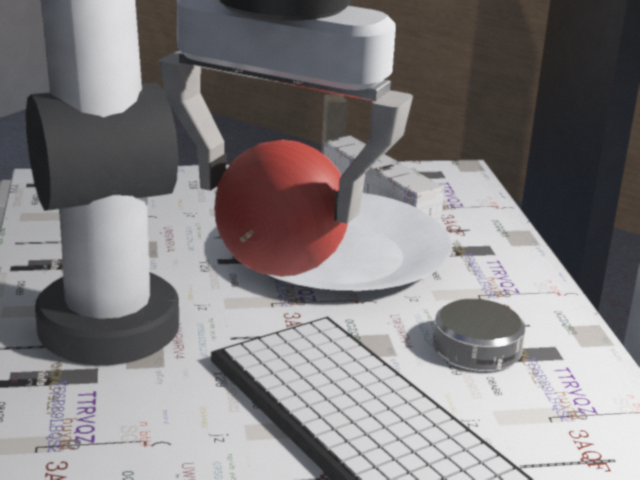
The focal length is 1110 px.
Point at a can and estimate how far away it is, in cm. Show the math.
Location: (478, 335)
Edges: (434, 329), (523, 340)
Span in the image = √((523 - 434)² + (340 - 329)²) = 90 px
Real span ≈ 8.3 cm
Depth = focal length · real span / span in the image = 1110 · 8.3 / 90 = 102.4 cm
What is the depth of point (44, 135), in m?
0.911
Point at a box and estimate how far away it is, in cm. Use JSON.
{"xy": [388, 177], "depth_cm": 132.2}
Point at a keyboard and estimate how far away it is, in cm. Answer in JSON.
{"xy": [356, 409], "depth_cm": 93.1}
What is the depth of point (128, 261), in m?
0.996
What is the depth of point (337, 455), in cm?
87.4
